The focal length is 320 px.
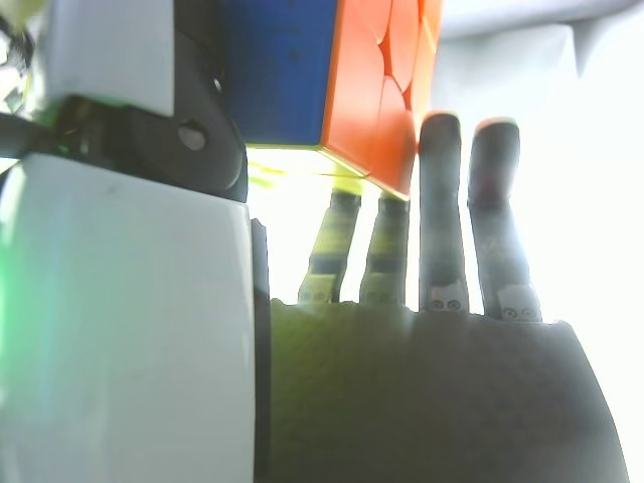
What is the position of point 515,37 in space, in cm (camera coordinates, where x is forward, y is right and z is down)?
(28.2, 16.0, -19.1)

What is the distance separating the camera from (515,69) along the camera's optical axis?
28.0 centimetres

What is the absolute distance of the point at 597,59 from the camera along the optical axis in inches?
10.27

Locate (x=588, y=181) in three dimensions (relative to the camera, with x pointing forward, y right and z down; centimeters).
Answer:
(27.0, 21.6, -5.6)

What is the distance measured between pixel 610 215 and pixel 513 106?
128 mm

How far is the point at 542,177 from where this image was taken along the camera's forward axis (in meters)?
0.281

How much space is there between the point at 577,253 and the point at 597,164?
0.079m

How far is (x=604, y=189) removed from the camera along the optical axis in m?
0.267

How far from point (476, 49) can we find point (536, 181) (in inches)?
5.48

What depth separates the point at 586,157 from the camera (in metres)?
0.269

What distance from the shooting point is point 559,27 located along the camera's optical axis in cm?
26.6

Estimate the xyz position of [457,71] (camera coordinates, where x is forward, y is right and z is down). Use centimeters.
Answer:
(30.2, 11.2, -16.8)

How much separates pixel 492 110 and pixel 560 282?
169mm

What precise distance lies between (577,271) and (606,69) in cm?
17.5

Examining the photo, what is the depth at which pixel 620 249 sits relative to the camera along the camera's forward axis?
0.871 feet

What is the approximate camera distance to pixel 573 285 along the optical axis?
27.8 centimetres

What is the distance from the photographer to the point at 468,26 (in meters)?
0.290

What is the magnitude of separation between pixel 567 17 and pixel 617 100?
3.41 inches
